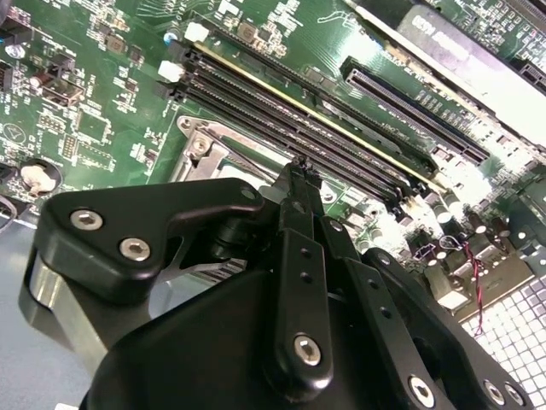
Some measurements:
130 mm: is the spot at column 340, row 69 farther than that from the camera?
yep
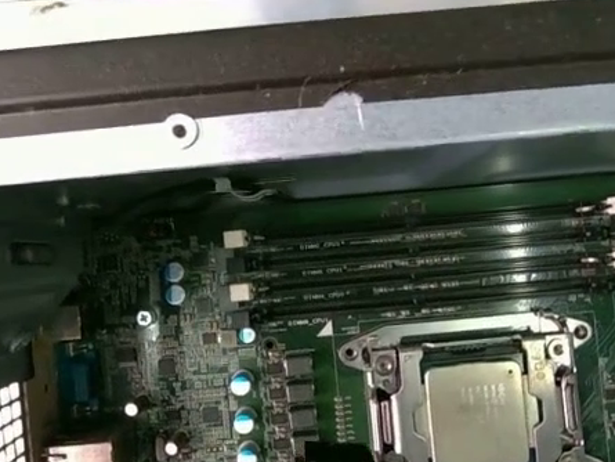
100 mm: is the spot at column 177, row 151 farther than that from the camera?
nope
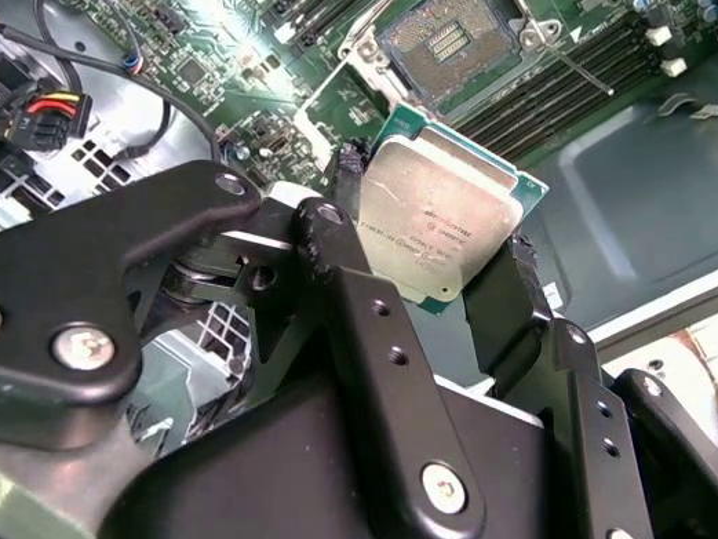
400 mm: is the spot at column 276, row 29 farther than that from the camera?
nope
